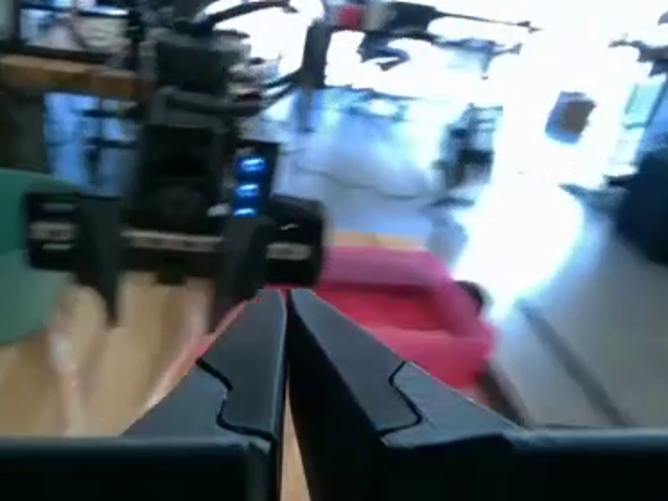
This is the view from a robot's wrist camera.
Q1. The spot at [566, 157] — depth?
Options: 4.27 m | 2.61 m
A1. 4.27 m

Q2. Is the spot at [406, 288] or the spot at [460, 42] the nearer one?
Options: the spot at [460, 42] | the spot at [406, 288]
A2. the spot at [406, 288]

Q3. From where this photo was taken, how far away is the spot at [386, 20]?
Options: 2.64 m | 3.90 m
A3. 3.90 m

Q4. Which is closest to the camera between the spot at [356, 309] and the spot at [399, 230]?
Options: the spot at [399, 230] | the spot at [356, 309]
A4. the spot at [356, 309]

